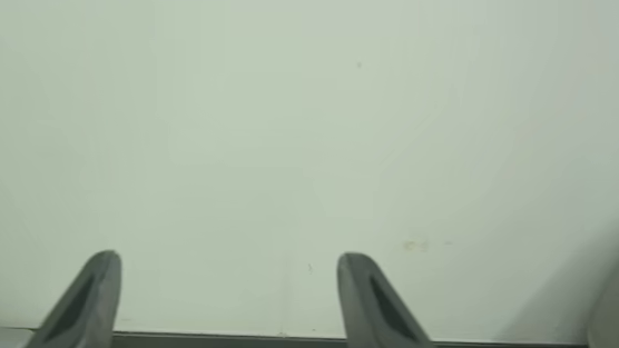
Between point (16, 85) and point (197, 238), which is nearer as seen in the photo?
point (16, 85)

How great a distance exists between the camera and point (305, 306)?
2.337 feet

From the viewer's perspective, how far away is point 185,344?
0.707m

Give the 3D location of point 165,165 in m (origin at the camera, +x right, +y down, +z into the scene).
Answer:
(-0.161, -0.011, 0.599)

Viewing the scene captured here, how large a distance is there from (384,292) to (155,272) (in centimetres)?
59.9

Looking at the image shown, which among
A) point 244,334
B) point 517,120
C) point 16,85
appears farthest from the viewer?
point 244,334

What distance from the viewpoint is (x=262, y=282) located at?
68.7 centimetres

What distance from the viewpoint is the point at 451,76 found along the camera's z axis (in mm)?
606

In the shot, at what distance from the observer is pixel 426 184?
2.153 feet

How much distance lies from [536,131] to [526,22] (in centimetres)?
12.2

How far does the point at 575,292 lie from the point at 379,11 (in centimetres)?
47.1

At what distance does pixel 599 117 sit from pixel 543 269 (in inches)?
8.08

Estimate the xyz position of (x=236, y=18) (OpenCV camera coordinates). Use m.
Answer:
(-0.073, -0.152, 0.550)

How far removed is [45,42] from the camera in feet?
1.730

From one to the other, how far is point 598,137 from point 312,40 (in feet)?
1.129

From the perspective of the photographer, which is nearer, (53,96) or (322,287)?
(53,96)

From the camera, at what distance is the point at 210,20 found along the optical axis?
0.547 metres

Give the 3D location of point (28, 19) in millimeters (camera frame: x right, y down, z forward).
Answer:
(-274, -154, 517)

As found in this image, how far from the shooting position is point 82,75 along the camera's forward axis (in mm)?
547

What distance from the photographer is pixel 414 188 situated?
657mm

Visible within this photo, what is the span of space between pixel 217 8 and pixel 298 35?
8.4 centimetres

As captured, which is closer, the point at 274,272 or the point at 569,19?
the point at 569,19

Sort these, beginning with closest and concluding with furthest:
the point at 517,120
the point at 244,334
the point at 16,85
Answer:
the point at 16,85 < the point at 517,120 < the point at 244,334
